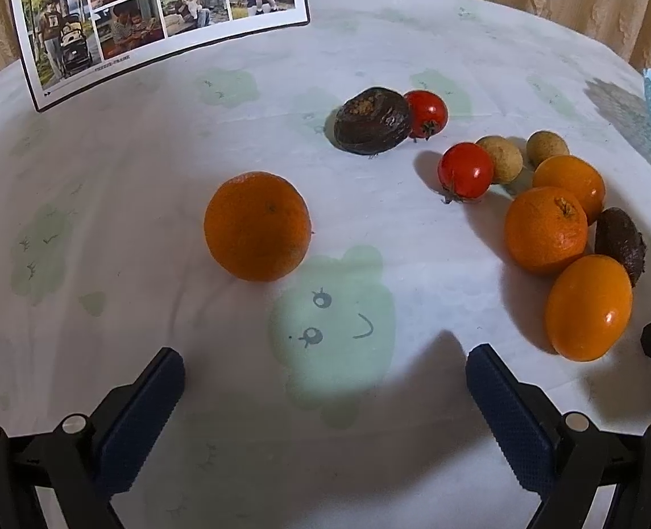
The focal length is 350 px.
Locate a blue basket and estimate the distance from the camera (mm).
not in the image

Find the depth of the lone orange. Use mm. Just the number.
113

Is point (59, 331) less than 83 mm out from the lens?
nope

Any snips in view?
nope

Please compute the straight-line distance between point (397, 375) and point (440, 366). Use mm. Just the number.
16

